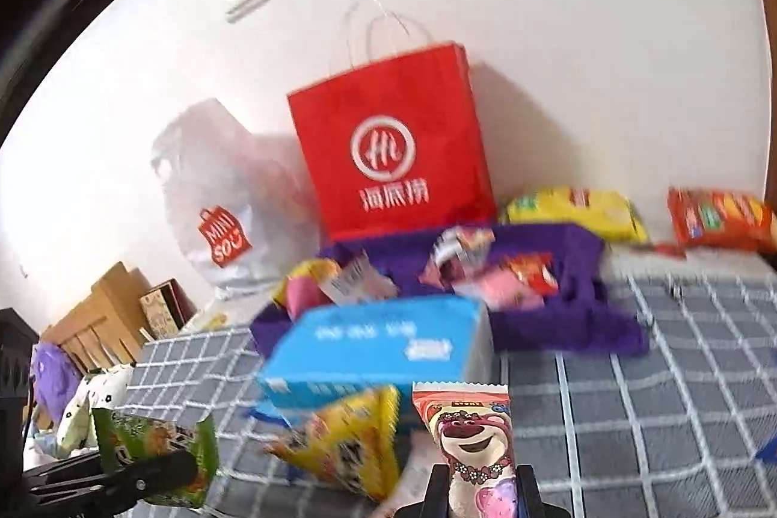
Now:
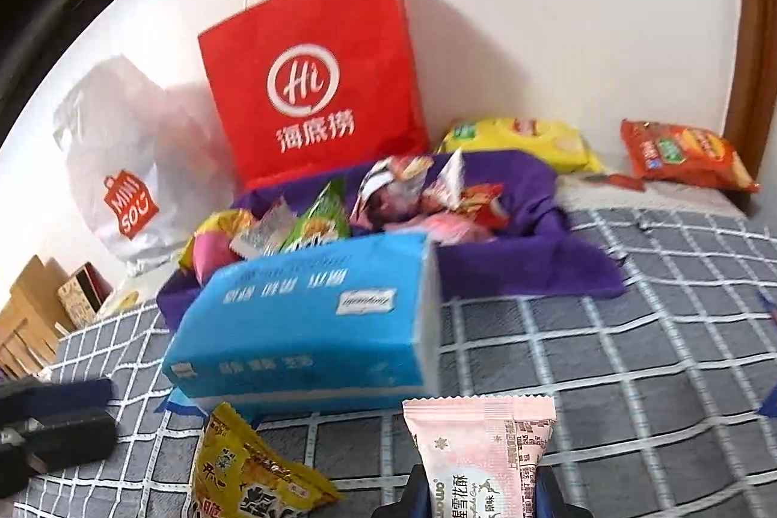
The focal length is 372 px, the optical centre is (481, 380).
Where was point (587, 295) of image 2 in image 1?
[614, 354]
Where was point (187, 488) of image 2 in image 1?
[264, 479]
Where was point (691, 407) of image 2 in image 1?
[691, 450]
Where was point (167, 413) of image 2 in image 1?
[253, 419]
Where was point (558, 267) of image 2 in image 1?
[591, 330]
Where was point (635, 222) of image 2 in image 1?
[668, 288]
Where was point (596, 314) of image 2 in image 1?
[619, 370]
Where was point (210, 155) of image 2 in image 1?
[299, 204]
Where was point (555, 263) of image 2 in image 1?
[589, 327]
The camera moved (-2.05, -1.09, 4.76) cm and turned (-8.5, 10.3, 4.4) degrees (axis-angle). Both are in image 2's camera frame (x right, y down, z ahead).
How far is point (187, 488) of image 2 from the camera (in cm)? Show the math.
Same point in image 1: (264, 479)
Lens distortion: too large to triangulate
Depth by eye: about 16.2 cm
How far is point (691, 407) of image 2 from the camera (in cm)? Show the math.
Same point in image 1: (691, 450)
Lens distortion: too large to triangulate
Depth by eye: about 17.7 cm
